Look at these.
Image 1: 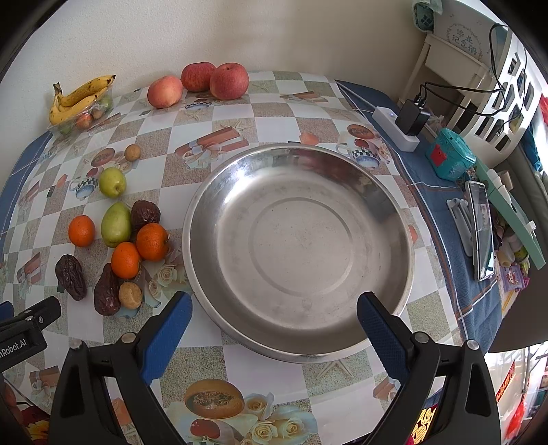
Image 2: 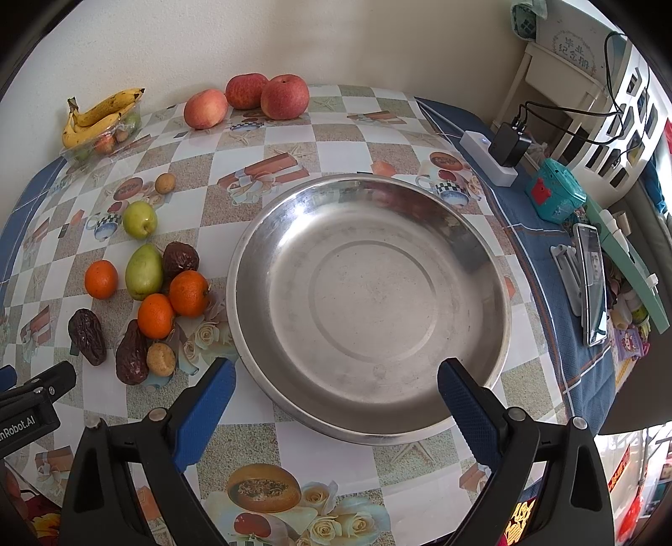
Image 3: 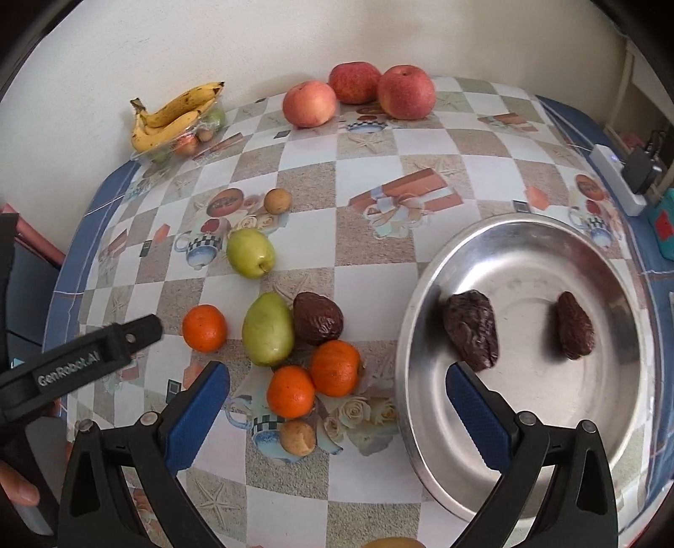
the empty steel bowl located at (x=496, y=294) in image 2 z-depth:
195 millimetres
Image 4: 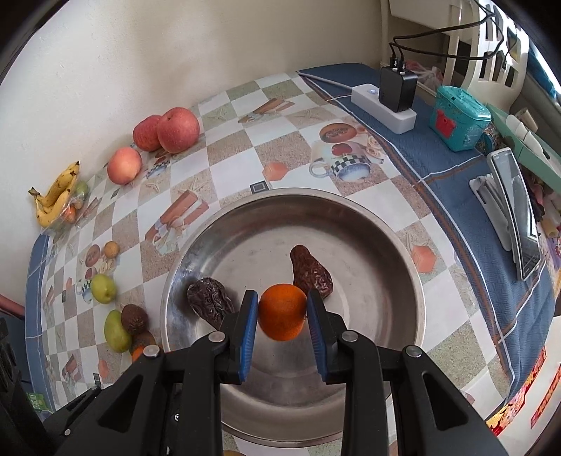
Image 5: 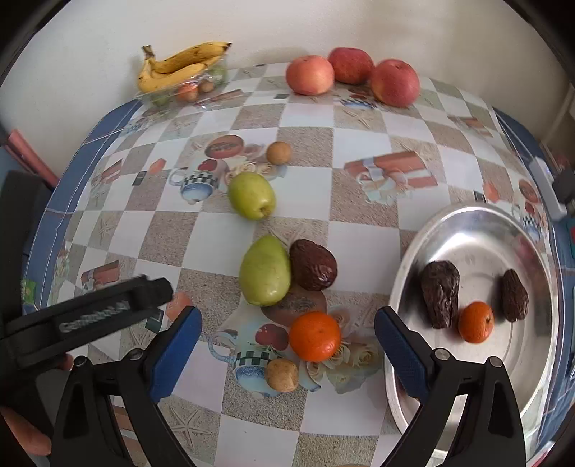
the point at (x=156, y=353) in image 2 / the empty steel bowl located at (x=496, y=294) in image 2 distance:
278 millimetres
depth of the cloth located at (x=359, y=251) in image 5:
177 millimetres
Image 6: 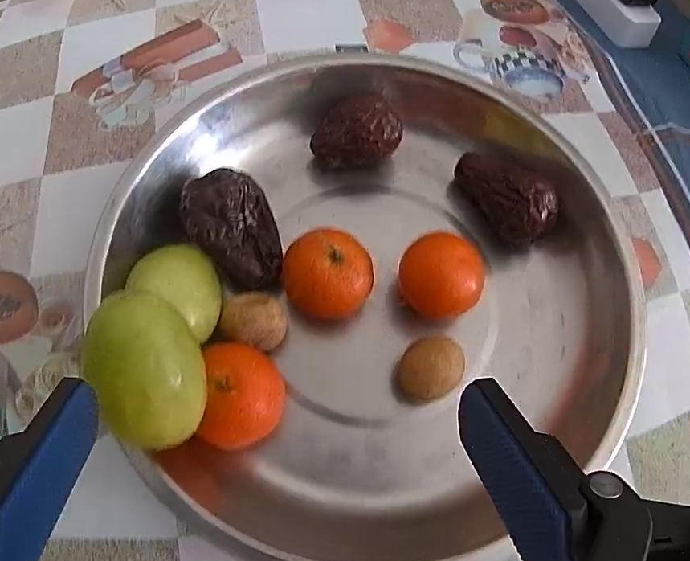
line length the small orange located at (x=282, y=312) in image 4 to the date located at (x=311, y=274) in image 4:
57 millimetres
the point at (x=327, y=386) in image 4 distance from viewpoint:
152 millimetres
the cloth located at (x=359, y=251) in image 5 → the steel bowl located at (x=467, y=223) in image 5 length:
111 millimetres
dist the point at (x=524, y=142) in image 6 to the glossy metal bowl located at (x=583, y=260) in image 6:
63 millimetres
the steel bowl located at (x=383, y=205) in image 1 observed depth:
219 millimetres
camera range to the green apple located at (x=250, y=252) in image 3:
188 millimetres
